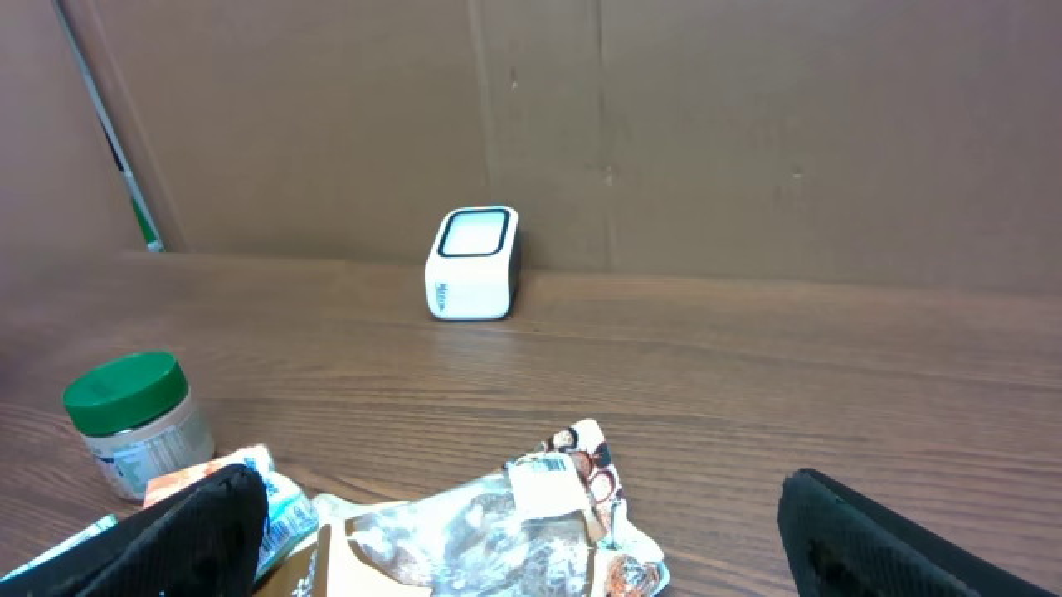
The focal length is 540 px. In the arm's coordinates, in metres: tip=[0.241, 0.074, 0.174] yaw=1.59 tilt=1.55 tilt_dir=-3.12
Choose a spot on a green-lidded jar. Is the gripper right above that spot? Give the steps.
Green-lidded jar: at (138, 420)
Spot straight below the gripper: below the image
Offset right in the image ≈ -0.264 m
Offset up in the image ≈ 0.204 m
Image right, in the arm's axes = (cos(yaw), sin(yaw)) = (cos(1.59), sin(1.59)) = (-0.019, 1.000)
Image up, in the arm's axes = (-sin(yaw), cos(yaw)) = (-1.000, -0.019)
Move = offset right × image right + offset up × image up = -0.264 × (-0.019, 1.000) + 0.204 × (-1.000, -0.019) = (-0.199, -0.268) m
Target = tip + move = (0.241, 0.074) + (-0.199, -0.268) = (0.042, -0.194) m
Length of the move = √((-0.199)² + (-0.268)²) = 0.334 m
Lined up (within 0.02 m)? 0.334 ≥ 0.02, so no
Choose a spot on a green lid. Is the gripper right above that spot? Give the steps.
Green lid: at (135, 387)
Spot straight below the gripper: below the image
Offset right in the image ≈ -0.268 m
Offset up in the image ≈ 0.216 m
Image right, in the arm's axes = (cos(yaw), sin(yaw)) = (cos(1.59), sin(1.59)) = (-0.019, 1.000)
Image up, in the arm's axes = (-sin(yaw), cos(yaw)) = (-1.000, -0.019)
Move = offset right × image right + offset up × image up = -0.268 × (-0.019, 1.000) + 0.216 × (-1.000, -0.019) = (-0.211, -0.272) m
Target = tip + move = (0.241, 0.074) + (-0.211, -0.272) = (0.030, -0.198) m
Length of the move = √((-0.211)² + (-0.272)²) = 0.344 m
Lined up (within 0.02 m)? 0.344 ≥ 0.02, so no
